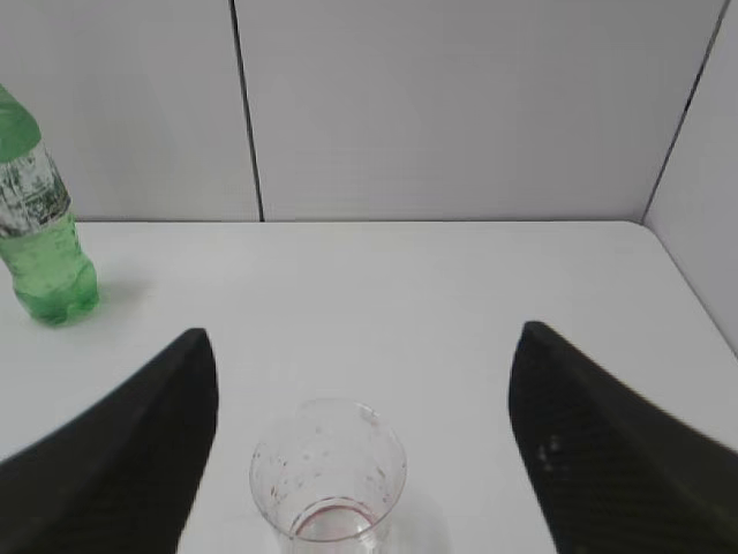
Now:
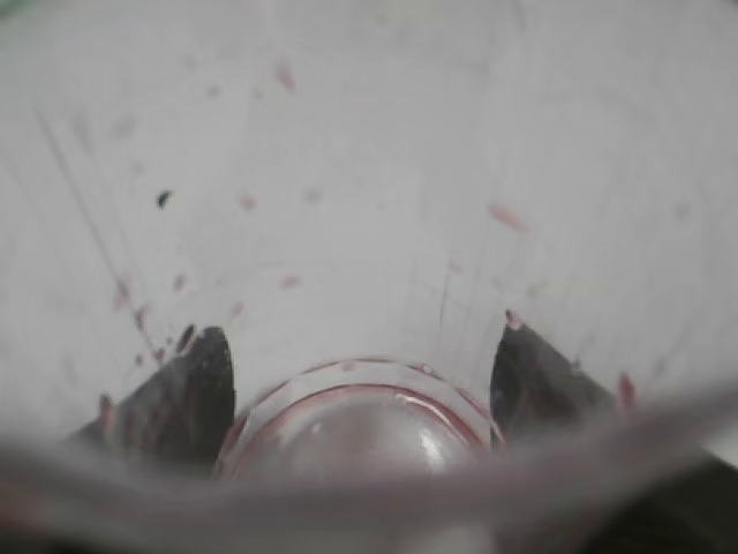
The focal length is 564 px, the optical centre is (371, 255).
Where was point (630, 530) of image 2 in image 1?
on the gripper
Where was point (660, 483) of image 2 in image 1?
on the gripper
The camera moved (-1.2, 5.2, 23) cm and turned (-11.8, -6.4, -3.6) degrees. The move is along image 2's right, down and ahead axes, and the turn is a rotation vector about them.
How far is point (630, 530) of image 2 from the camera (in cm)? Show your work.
Match in image 1: it moves with the camera, so can't triangulate
Estimated depth ≈ 6.9 cm
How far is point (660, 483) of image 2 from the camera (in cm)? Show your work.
Match in image 1: it moves with the camera, so can't triangulate
Estimated depth ≈ 7.0 cm
